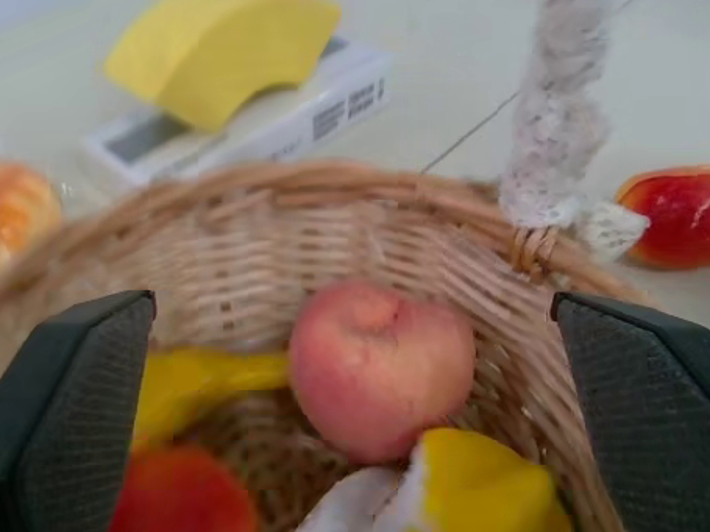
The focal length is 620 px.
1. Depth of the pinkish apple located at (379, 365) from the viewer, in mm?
188
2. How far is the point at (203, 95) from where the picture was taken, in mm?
309
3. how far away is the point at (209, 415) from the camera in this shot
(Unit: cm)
22.2
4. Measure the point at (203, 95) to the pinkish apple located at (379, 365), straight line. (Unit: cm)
18.9
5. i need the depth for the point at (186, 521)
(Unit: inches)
6.4
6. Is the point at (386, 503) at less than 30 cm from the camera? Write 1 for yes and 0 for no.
1
